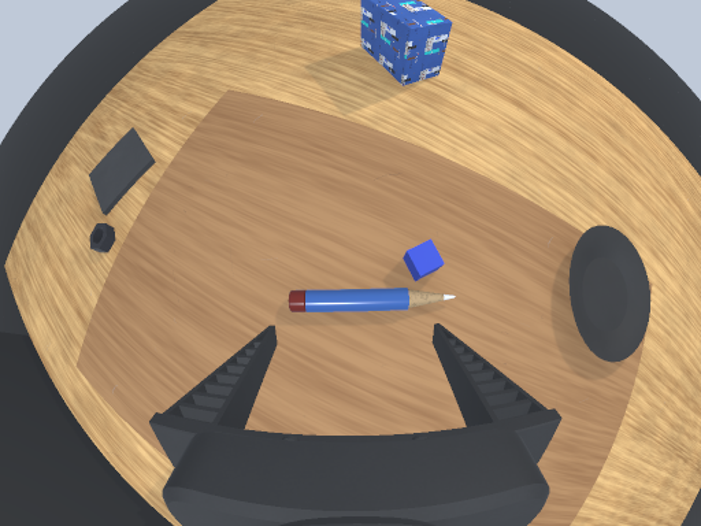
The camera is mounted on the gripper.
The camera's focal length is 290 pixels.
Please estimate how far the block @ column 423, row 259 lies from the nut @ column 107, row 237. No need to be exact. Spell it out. Thirty-four centimetres
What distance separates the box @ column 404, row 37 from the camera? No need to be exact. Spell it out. Twenty-four centimetres
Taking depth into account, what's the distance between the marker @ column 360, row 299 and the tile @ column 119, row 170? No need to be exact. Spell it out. Thirty-five centimetres
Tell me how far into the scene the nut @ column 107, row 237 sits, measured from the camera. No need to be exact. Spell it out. Twenty-six centimetres
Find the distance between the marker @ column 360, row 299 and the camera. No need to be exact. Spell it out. Twenty-three centimetres
